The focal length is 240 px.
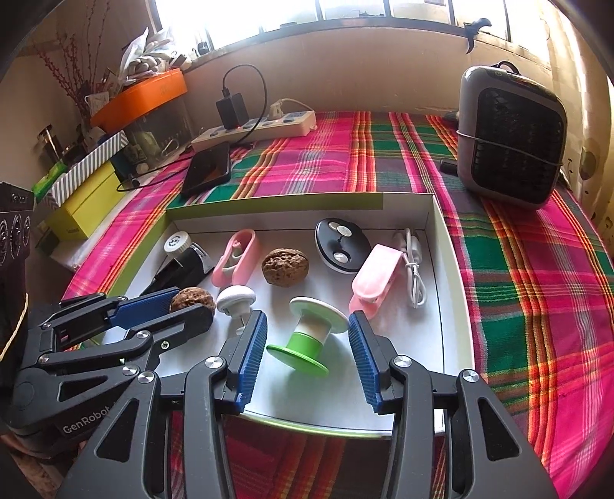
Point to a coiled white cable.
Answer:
[411,268]

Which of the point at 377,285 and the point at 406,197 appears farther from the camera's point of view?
the point at 406,197

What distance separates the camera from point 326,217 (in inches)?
7.01

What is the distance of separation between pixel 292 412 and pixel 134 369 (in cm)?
8.1

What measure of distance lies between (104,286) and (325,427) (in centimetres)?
27.9

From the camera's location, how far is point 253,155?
32.3cm

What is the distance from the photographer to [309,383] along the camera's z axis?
11.6cm

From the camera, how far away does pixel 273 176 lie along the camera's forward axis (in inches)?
10.46

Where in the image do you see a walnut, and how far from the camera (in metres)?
(284, 266), 0.143 metres

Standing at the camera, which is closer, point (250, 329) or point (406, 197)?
point (250, 329)

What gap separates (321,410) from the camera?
0.104 metres

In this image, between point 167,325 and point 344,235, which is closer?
point 167,325

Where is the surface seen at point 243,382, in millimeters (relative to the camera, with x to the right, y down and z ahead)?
(-22, 44, 72)

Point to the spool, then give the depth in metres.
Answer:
(307, 337), 0.108 metres

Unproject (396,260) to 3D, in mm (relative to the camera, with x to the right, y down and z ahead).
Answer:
(53, 2, 130)

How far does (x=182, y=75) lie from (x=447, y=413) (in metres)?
0.710

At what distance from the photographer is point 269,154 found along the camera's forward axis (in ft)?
1.018

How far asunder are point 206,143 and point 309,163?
0.265m

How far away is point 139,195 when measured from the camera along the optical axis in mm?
350

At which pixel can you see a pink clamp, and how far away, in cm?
[374,283], 12.2 cm

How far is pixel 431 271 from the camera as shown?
14.4 cm
